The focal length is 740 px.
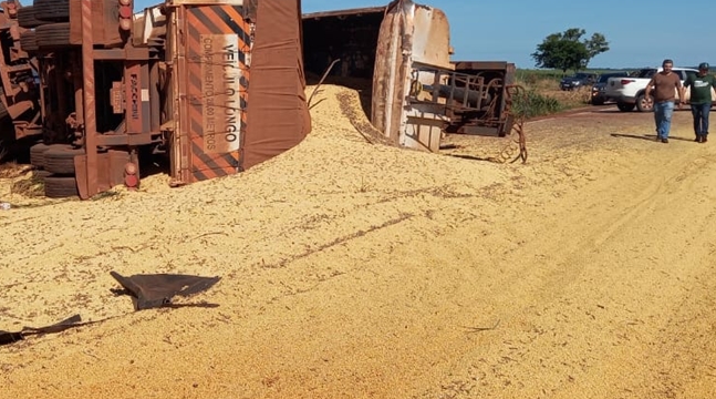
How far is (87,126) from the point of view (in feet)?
26.8

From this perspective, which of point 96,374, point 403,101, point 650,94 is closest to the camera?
point 96,374

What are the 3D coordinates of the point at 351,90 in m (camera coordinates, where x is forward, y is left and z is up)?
(11.54, 0.11, 1.70)

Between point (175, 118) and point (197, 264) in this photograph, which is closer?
point (197, 264)

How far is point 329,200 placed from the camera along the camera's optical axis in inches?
287

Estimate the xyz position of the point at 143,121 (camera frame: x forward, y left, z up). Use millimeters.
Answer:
(8538, 2496, 907)

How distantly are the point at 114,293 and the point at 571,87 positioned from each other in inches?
1626

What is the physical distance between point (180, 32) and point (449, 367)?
17.7 ft

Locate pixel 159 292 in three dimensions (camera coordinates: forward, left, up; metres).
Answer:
(4.99, 1.34, -0.62)

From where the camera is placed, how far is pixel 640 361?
14.0 feet

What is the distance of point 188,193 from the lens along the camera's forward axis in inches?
301

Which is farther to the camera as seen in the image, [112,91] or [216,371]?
[112,91]

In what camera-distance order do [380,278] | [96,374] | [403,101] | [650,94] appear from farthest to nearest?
1. [650,94]
2. [403,101]
3. [380,278]
4. [96,374]

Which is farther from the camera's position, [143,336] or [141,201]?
[141,201]

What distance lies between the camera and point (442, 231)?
22.0 ft

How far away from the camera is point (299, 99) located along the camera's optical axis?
9.21 metres

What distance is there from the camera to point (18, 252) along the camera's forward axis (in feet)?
19.4

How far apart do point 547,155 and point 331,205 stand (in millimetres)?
5058

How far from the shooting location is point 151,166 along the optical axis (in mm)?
9405

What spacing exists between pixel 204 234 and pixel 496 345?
285cm

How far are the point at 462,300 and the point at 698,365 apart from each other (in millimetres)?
1509

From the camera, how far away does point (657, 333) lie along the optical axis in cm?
469

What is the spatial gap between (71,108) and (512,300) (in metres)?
6.56
